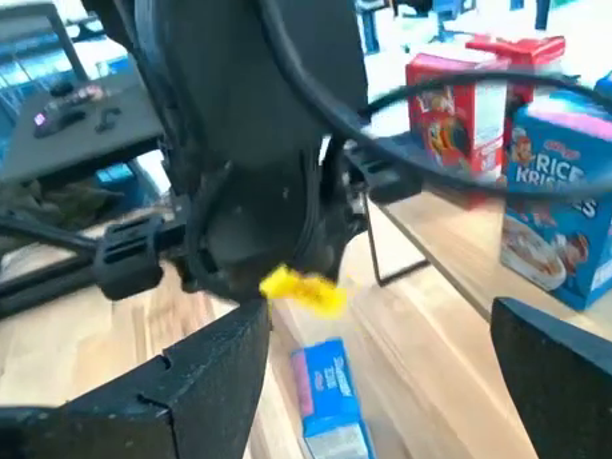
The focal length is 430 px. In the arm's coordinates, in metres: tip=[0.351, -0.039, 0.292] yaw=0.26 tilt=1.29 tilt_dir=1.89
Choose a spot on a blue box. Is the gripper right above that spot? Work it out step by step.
Blue box: at (336, 400)
Going straight down, the gripper lands: below the picture
Offset right in the picture ≈ -0.049 m
Offset up in the picture ≈ 0.093 m
Picture right, in the arm's axes = (cos(yaw), sin(yaw)) = (cos(0.26), sin(0.26)) = (0.966, 0.257)
Picture up, in the arm's axes = (-sin(yaw), cos(yaw)) = (-0.257, 0.966)
Move = offset right × picture right + offset up × picture up = -0.049 × (0.966, 0.257) + 0.093 × (-0.257, 0.966) = (-0.071, 0.077) m
Goal = tip + move = (0.351, -0.039) + (-0.071, 0.077) = (0.280, 0.038) m
Length of the move = √((-0.071)² + 0.077²) = 0.105 m
Lined up (within 0.02 m)? 0.105 ≥ 0.02, so no
